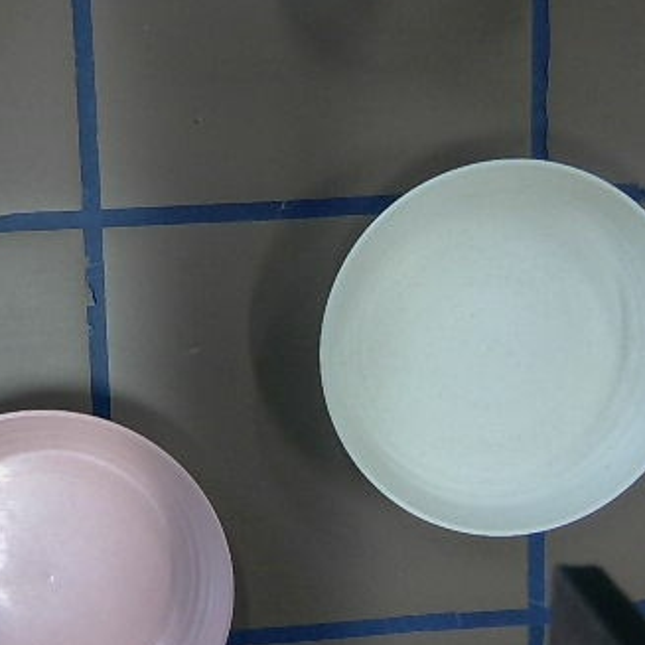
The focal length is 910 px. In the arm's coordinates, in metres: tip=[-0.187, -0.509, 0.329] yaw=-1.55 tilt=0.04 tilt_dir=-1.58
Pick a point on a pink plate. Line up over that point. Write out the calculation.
Pink plate: pixel (95, 537)
Where the gripper would land: (190, 302)
Error right in the image ≈ -0.055 m
Error up in the image ≈ -0.132 m
Image right, in the arm's axes = (cos(yaw), sin(yaw)) = (cos(-1.55), sin(-1.55)) = (0.021, -1.000)
Image up, in the arm's axes = (-sin(yaw), cos(yaw)) = (1.000, 0.021)
Move = error right * image right + error up * image up = -0.055 * (0.021, -1.000) + (-0.132) * (1.000, 0.021) = (-0.133, 0.052) m
New position = tip + move = (-0.187, -0.509) + (-0.133, 0.052) = (-0.320, -0.457) m
Length of the move = sqrt((-0.133)^2 + 0.052^2) = 0.143 m
Lined up to begin with (within 0.02 m)? 0.143 >= 0.02, so no
